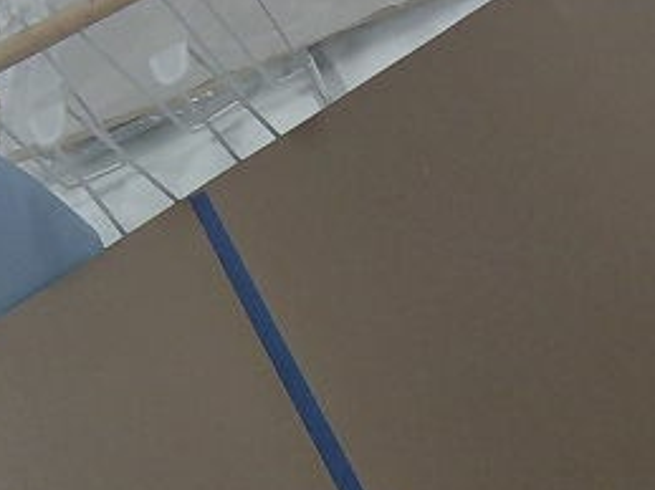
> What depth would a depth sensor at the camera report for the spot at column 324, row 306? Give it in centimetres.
57.1 cm
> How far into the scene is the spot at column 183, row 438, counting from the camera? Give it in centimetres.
56.7 cm
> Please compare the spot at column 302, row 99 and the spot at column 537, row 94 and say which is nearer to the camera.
the spot at column 537, row 94
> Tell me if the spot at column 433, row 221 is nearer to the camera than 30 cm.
nope
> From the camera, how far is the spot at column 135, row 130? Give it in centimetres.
78.2 cm
